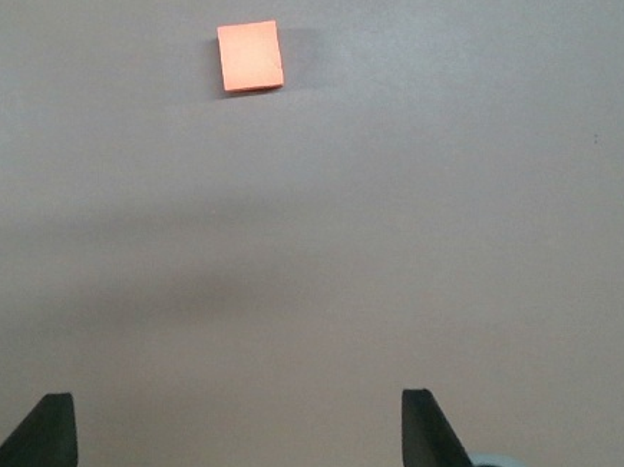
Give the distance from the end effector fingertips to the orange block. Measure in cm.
43.7 cm

